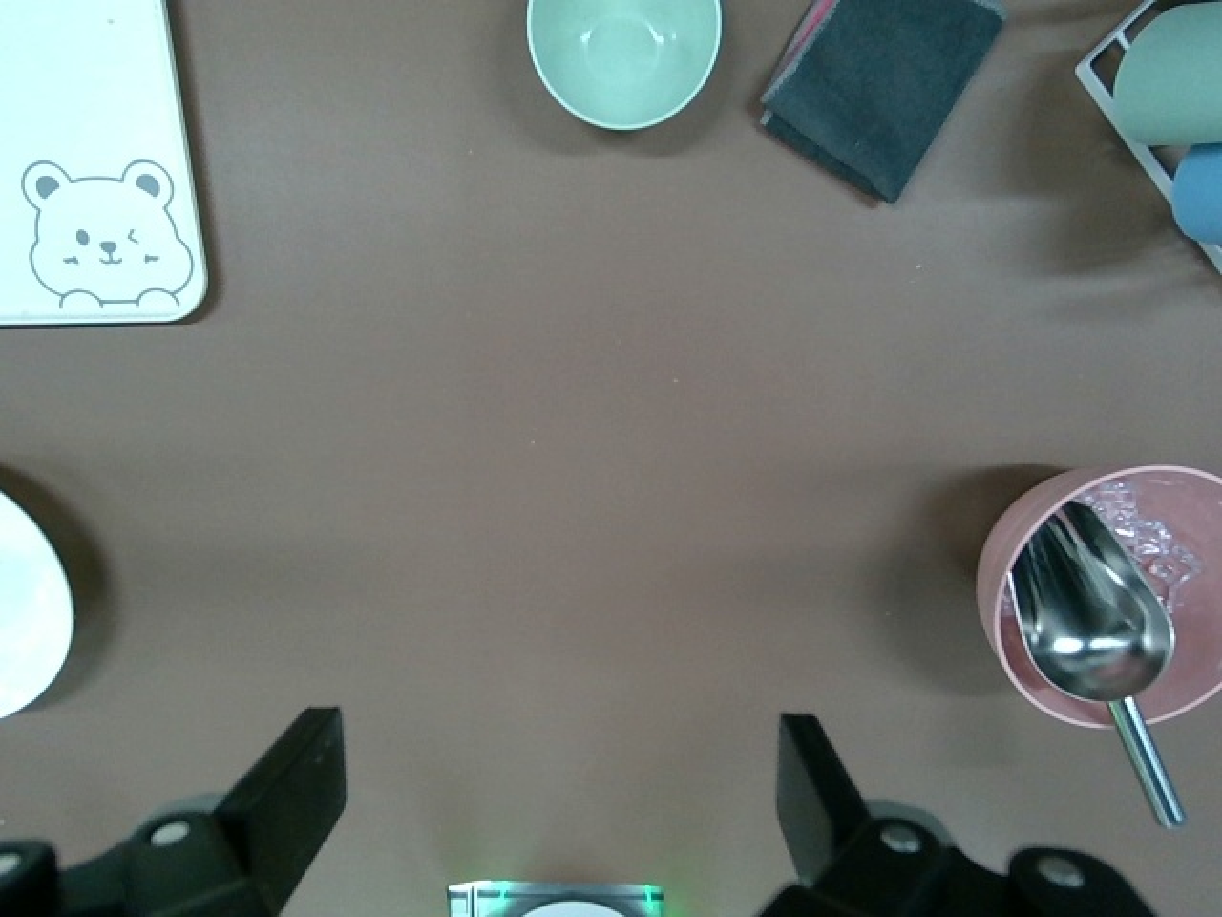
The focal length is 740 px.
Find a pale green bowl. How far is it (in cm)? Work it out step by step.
Position in the image: (627, 58)
Edge pixels: (533, 65), (713, 65)
Span in pixels = 713 - 533 = 180 px
Actual span: about 11.4 cm
Distance from the camera = focal length * actual span / span in pixels = 740 * 11.4 / 180 = 46.9 cm
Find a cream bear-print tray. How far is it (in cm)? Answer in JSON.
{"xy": [94, 170], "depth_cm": 51.6}
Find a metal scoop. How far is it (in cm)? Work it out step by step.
Position in the image: (1095, 631)
Edge pixels: (1079, 698), (1172, 628)
Span in pixels = sqrt((1172 - 1079)^2 + (698 - 628)^2) = 116 px
Actual span: about 7.9 cm
Distance from the camera = focal length * actual span / span in pixels = 740 * 7.9 / 116 = 50.4 cm
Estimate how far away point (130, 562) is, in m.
0.59
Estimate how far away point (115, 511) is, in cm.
57.8
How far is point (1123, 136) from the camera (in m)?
0.52
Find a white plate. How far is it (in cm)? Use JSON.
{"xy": [29, 612], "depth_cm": 57.9}
